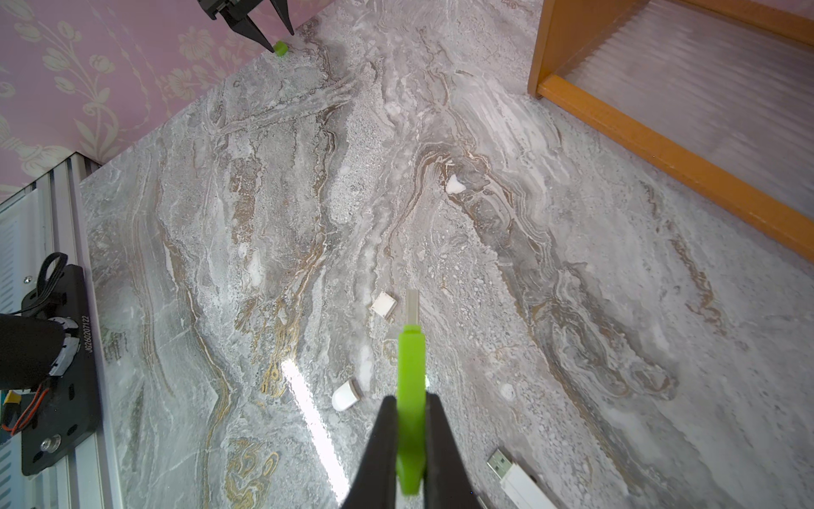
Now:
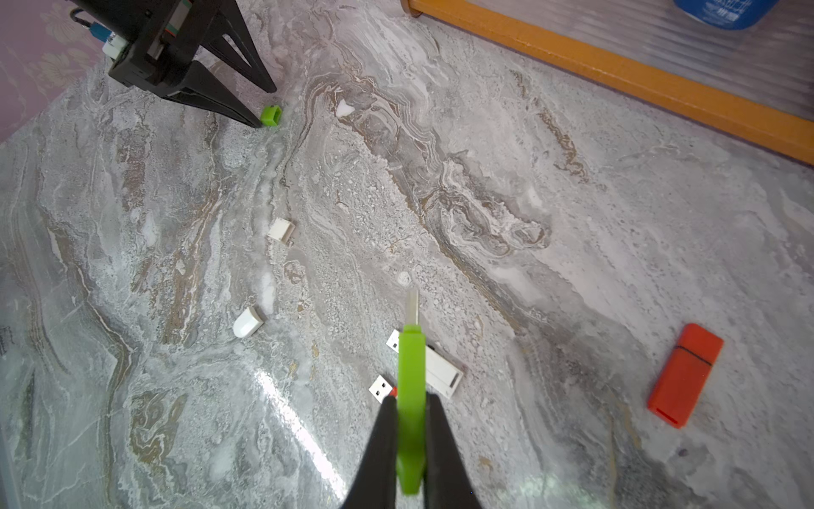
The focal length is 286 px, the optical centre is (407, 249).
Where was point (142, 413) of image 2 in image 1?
[237, 458]
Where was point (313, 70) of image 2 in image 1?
[425, 135]
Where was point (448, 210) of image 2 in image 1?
[560, 327]
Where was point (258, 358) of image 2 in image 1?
[352, 435]
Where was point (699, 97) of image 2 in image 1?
out of view
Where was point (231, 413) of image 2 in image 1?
[322, 486]
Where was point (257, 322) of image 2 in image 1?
[355, 398]
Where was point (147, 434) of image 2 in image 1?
[241, 483]
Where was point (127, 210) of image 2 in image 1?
[236, 242]
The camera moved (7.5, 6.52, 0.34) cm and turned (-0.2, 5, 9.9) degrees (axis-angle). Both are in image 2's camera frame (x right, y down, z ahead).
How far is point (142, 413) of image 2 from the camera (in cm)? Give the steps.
Match in image 1: (237, 458)
Lens distortion: small, but non-square pixels can throw off triangulation
Estimated depth: about 22.0 cm
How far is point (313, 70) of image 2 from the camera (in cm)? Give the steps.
Match in image 1: (425, 135)
Lens distortion: small, but non-square pixels can throw off triangulation
Estimated depth: about 31.2 cm
